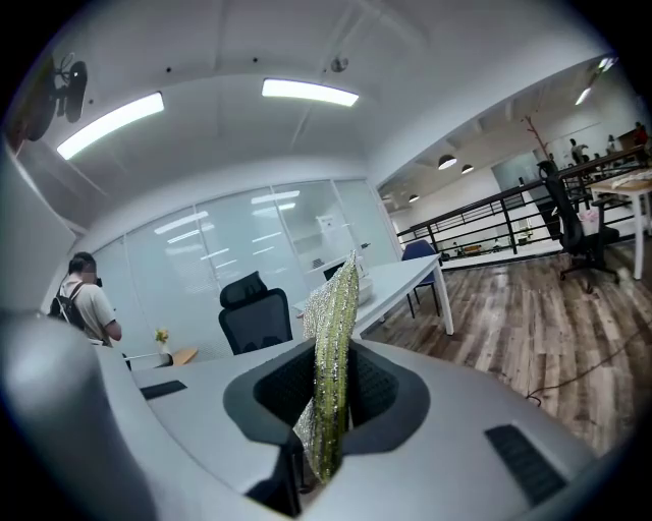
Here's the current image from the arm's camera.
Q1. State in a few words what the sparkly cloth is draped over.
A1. The back of a chair

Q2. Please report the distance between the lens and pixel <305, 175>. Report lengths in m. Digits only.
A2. 2.32

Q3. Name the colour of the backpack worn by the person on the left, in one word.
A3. Black

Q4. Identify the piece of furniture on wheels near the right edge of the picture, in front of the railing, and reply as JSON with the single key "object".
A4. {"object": "office chair"}

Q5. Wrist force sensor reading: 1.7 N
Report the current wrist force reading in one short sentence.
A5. The wrist force sensor reads 1.7 N.

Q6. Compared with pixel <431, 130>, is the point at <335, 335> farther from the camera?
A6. No

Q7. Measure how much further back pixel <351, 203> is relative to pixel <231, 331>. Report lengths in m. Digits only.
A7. 1.84

